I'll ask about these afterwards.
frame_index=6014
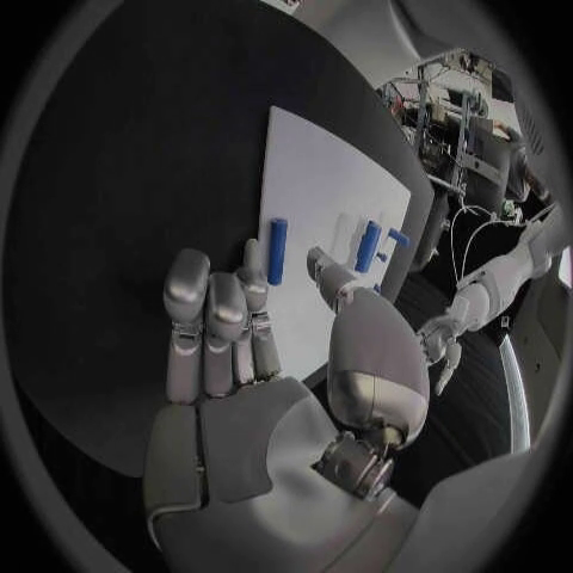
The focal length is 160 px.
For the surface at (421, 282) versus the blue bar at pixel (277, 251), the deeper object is the surface at (421, 282).
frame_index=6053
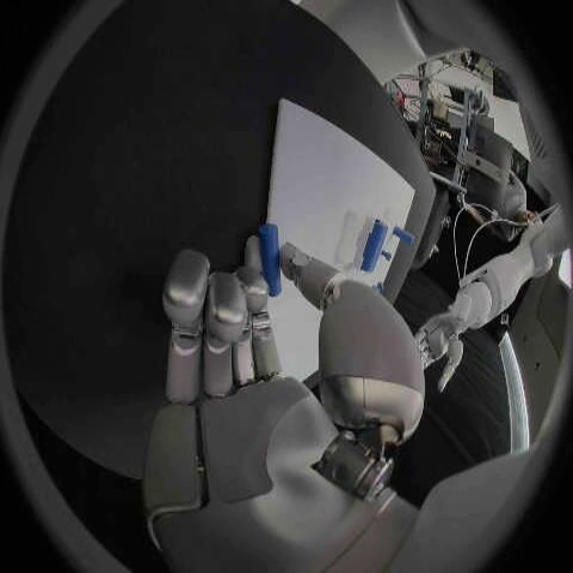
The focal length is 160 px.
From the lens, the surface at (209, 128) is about 76 mm away.
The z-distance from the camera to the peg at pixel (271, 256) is 128 mm.
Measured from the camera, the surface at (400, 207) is 252 mm away.
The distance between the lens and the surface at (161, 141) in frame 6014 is 70 mm.
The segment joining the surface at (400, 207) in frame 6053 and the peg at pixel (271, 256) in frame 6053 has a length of 293 mm.
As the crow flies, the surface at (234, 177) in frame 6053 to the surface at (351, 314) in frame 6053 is 103 mm.
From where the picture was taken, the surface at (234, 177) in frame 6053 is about 101 mm away.
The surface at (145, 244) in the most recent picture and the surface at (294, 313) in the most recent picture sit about 168 mm from each other.
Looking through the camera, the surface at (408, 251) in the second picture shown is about 467 mm away.
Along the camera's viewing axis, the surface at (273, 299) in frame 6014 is 181 mm out.
